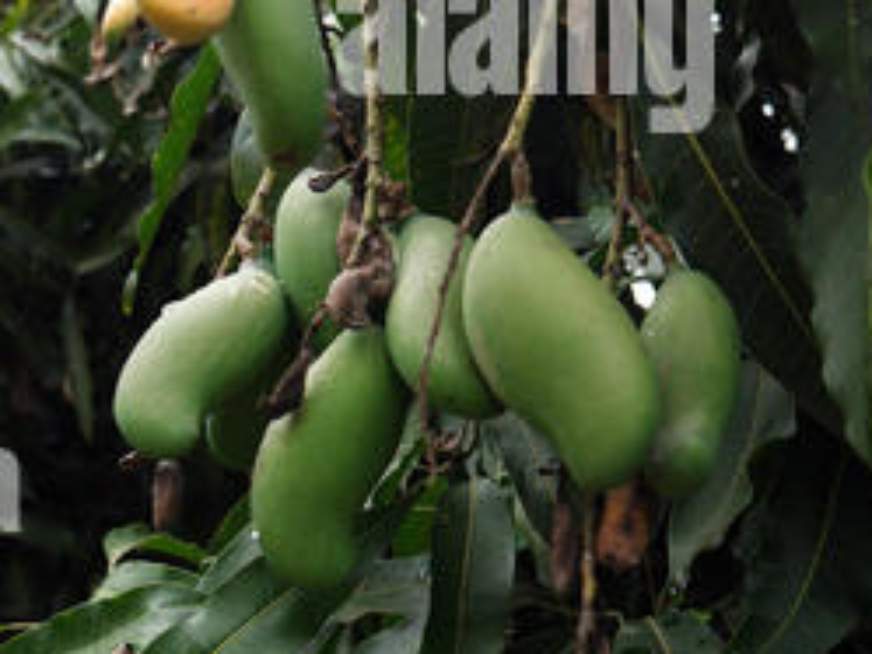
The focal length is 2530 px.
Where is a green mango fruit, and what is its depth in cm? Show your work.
Location: (558, 347)
Edges: (492, 225), (628, 477)
Span in pixels = √((628 - 492)² + (477 - 225)²) = 286 px
Real span ≈ 11.0 cm
Distance from the camera = focal length × real span / span in pixels = 2530 × 11.0 / 286 = 97.3 cm
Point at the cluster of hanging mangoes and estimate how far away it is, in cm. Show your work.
Location: (467, 372)
Edges: (117, 386), (733, 351)
Span in pixels = √((733 - 117)² + (386 - 351)²) = 617 px
Real span ≈ 25.0 cm
Distance from the camera = focal length × real span / span in pixels = 2530 × 25.0 / 617 = 102.5 cm
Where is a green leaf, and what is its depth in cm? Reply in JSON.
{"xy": [845, 120], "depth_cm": 106.7}
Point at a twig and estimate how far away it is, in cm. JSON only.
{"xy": [499, 155], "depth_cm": 104.3}
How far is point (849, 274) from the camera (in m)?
1.04
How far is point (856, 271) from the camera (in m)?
1.04
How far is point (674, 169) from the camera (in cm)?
114.6
